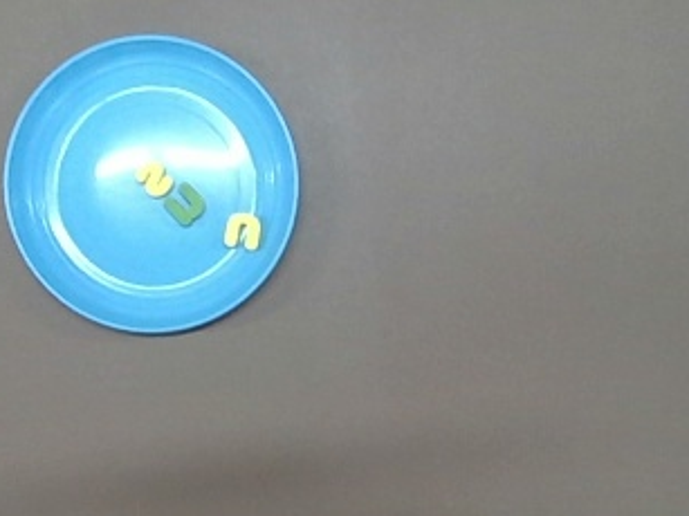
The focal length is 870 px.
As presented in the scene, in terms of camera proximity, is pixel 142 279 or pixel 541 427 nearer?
pixel 142 279

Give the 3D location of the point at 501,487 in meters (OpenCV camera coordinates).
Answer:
(0.111, 0.164, 0.626)

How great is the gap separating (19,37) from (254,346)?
267 mm

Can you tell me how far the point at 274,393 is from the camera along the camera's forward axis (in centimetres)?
60.6

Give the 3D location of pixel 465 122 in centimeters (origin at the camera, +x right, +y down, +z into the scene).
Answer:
(8.1, -9.2, 62.1)

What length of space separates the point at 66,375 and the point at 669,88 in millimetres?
462

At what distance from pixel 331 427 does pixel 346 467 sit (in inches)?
1.23

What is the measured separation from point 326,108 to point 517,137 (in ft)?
0.435

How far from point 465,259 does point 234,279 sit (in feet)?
0.530

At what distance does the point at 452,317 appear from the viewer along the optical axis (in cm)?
62.1

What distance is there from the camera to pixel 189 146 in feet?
1.946

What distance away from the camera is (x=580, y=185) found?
0.631m

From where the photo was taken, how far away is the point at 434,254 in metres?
0.619

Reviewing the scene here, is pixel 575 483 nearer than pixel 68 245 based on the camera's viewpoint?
No

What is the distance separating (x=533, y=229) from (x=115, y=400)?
31.4cm

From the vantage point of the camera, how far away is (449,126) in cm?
62.0

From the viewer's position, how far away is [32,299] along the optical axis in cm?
58.6

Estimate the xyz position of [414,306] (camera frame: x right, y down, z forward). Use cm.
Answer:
(4.7, 3.5, 61.8)

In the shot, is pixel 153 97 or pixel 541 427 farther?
pixel 541 427

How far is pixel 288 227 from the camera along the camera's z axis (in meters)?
0.584

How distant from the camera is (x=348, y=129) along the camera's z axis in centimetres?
61.2
